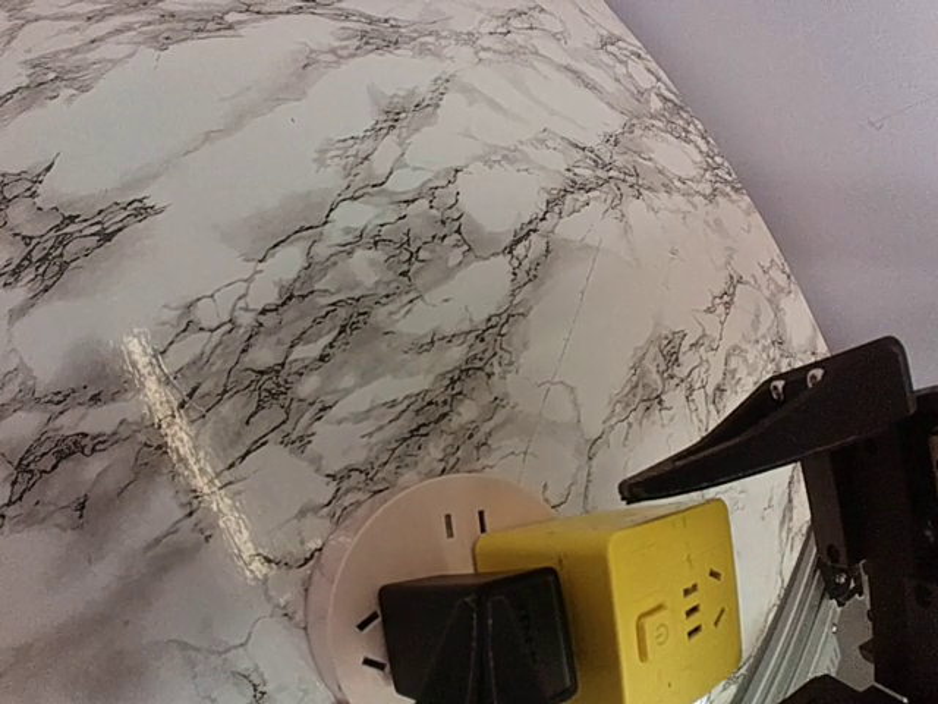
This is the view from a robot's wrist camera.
Report fingertip-to-yellow plug cube @ x=647, y=572 range. In millimeters, please.
45
